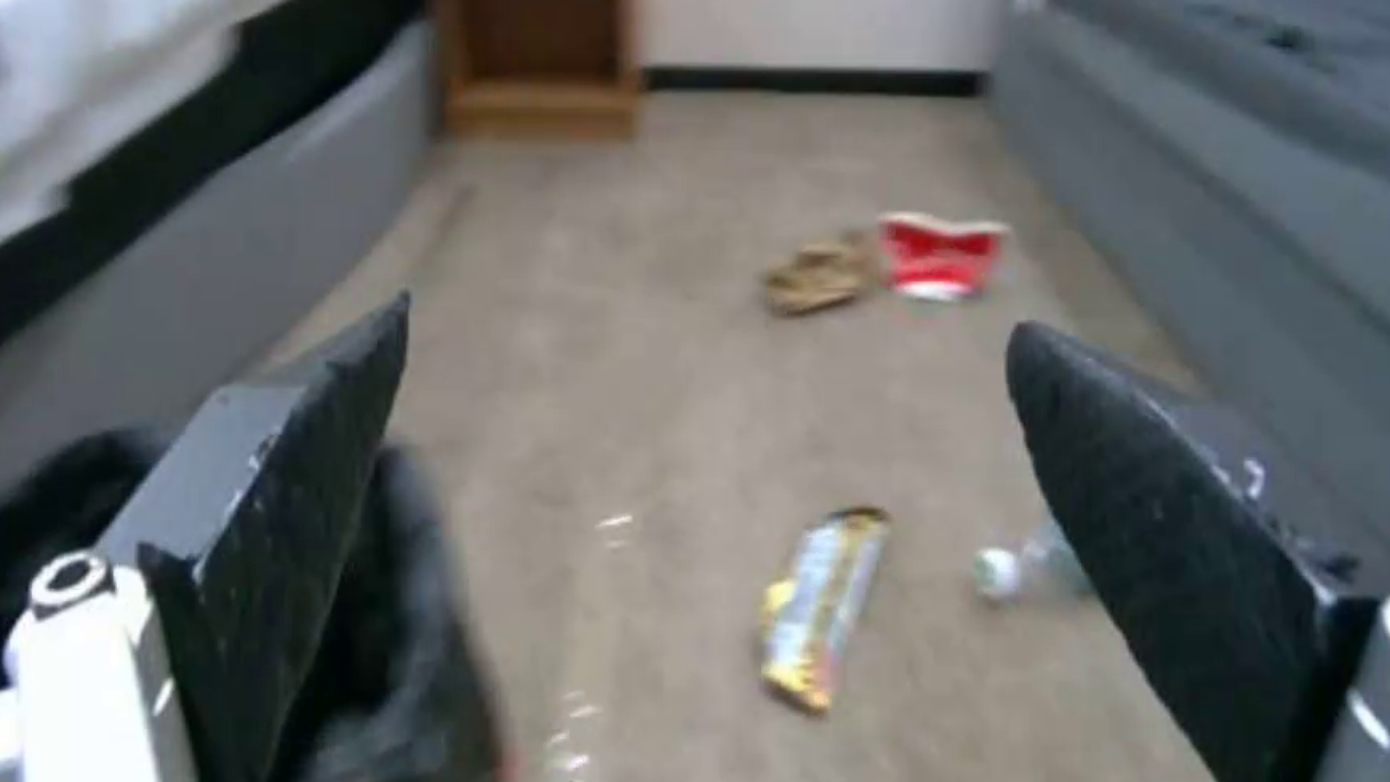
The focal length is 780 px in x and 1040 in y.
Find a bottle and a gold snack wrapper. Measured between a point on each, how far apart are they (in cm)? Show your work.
Bottle: at (1043, 571), depth ≈ 63.4 cm
Gold snack wrapper: at (814, 606), depth ≈ 61.5 cm
Offset in the image plane ≈ 19.2 cm
Depth offset = 63.4 − 61.5 = 1.9 cm
Distance = √(offset in the image plane² + depth offset²) = √(19.2² + 1.9²) = 19.3 cm
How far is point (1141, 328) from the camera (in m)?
0.89
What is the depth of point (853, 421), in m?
0.79
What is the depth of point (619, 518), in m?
0.70
